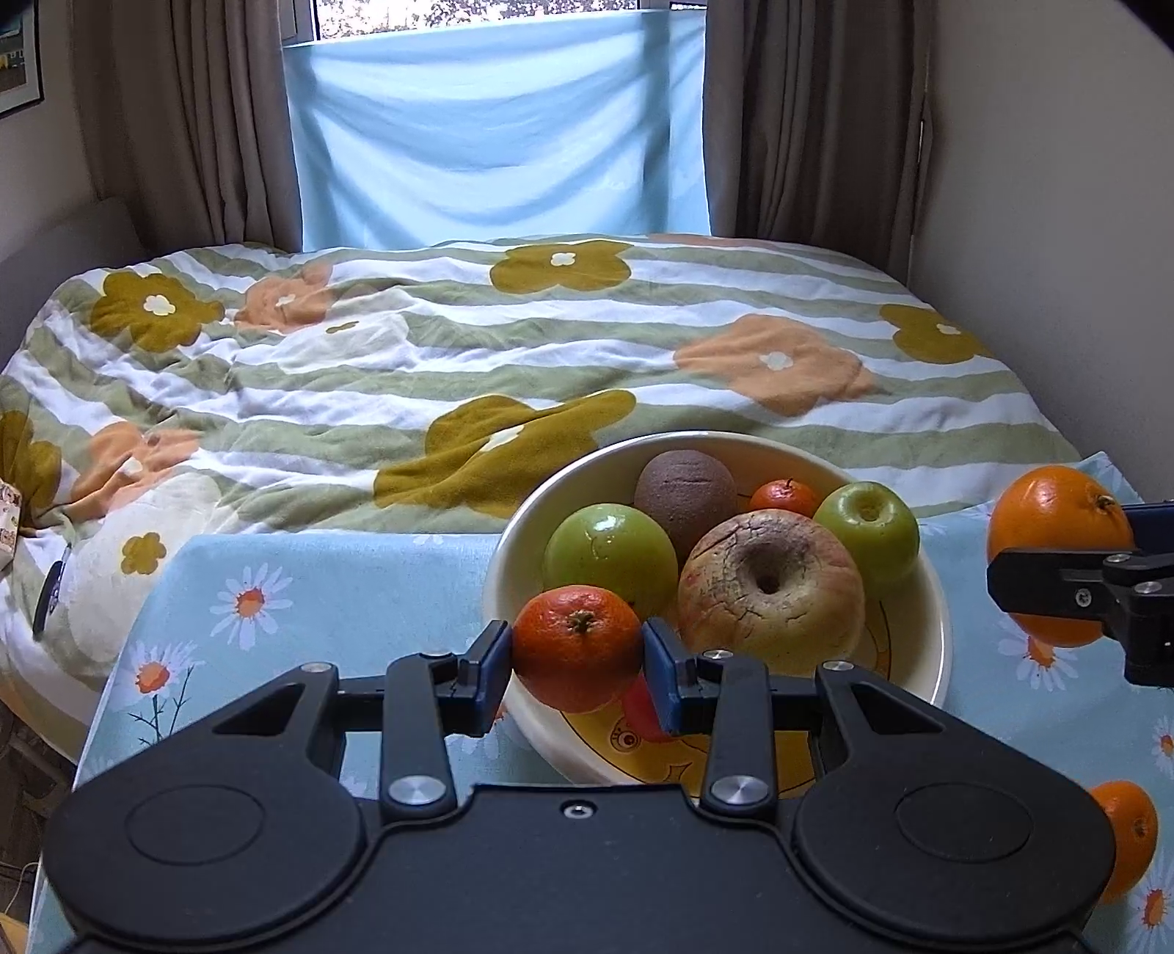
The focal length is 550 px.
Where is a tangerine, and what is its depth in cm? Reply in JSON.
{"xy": [577, 637], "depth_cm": 13.7}
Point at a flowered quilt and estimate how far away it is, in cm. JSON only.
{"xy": [234, 389], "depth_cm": 77.0}
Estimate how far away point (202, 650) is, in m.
0.231
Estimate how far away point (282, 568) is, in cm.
26.9
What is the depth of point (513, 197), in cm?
127.7
